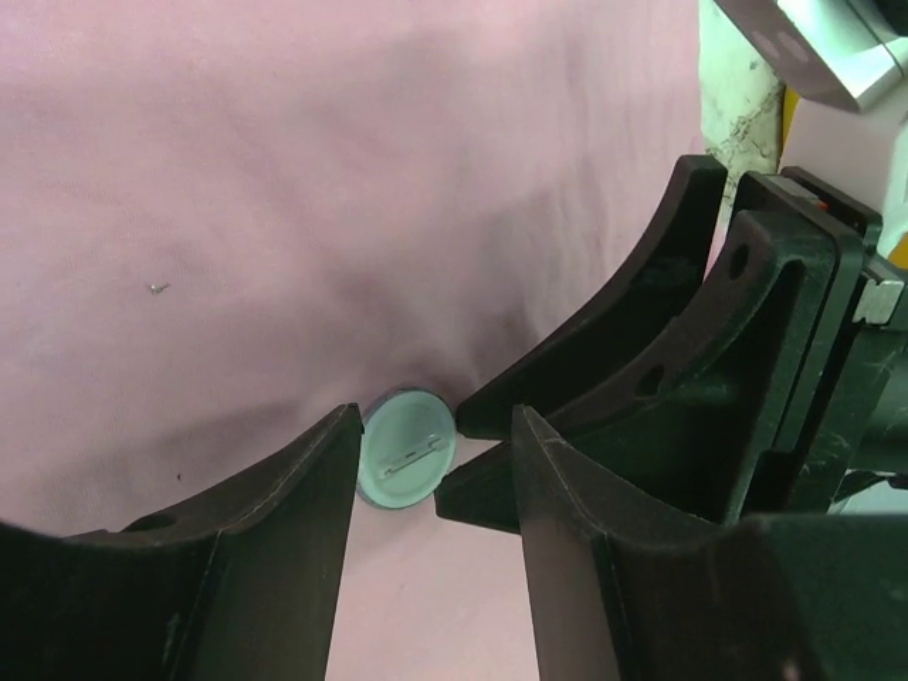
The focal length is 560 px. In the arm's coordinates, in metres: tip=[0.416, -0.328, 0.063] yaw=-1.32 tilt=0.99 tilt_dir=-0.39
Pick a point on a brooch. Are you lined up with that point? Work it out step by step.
Brooch: at (406, 449)
Where the gripper would land if lowered vertically: (358, 394)
Gap right in the image ≈ 0.018 m
Gap up in the image ≈ -0.022 m
Image right, in the arm's axes = (cos(yaw), sin(yaw)) = (cos(-1.32), sin(-1.32)) = (0.248, -0.969)
Image up, in the arm's axes = (-sin(yaw), cos(yaw)) = (0.969, 0.248)
Move = gap right × image right + gap up × image up = 0.018 × (0.248, -0.969) + (-0.022) × (0.969, 0.248) = (-0.017, -0.023) m
New position = tip + move = (0.416, -0.328) + (-0.017, -0.023) = (0.399, -0.351) m
Distance to move = √((-0.017)² + (-0.023)²) = 0.029 m
Lined up (within 0.02 m)? 0.029 ≥ 0.02, so no
